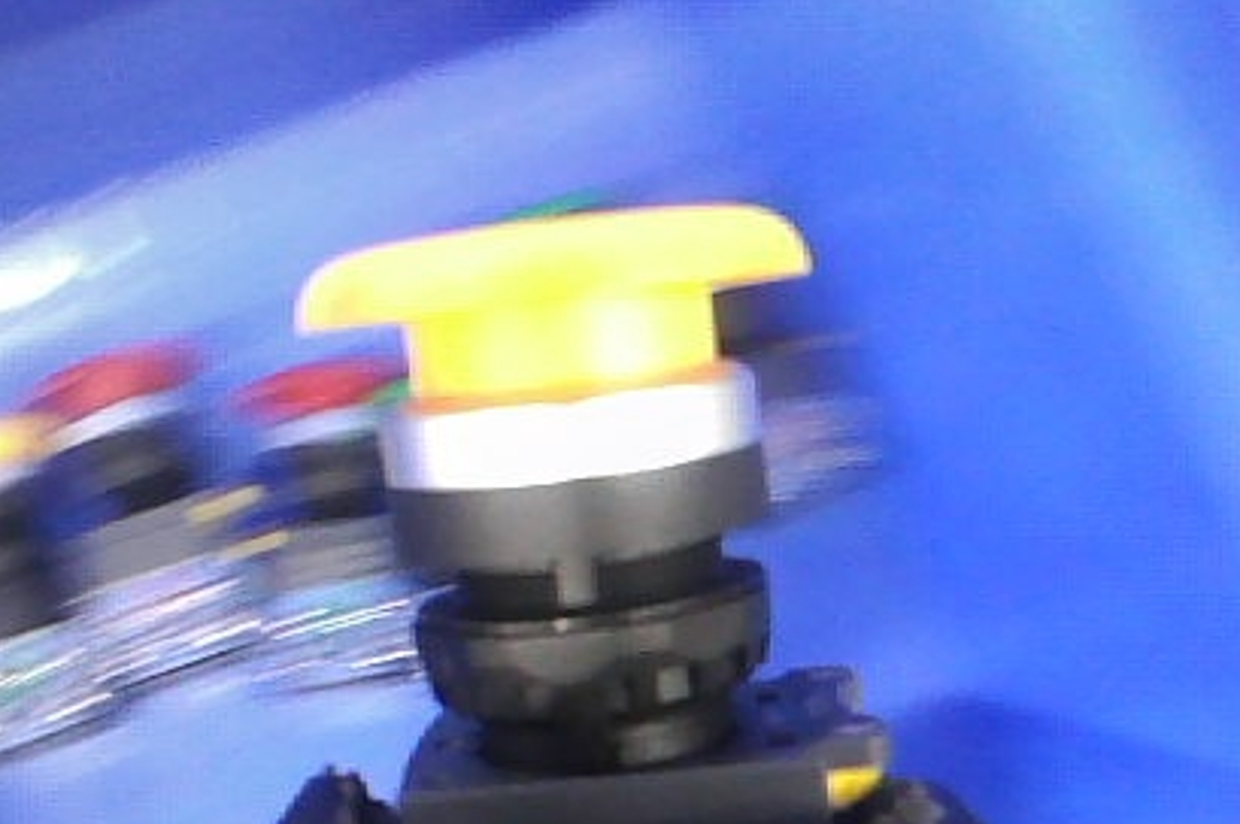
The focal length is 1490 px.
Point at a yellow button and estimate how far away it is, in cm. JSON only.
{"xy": [586, 304], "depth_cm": 10.6}
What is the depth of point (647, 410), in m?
0.104
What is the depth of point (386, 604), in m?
0.346
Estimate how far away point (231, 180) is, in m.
0.390
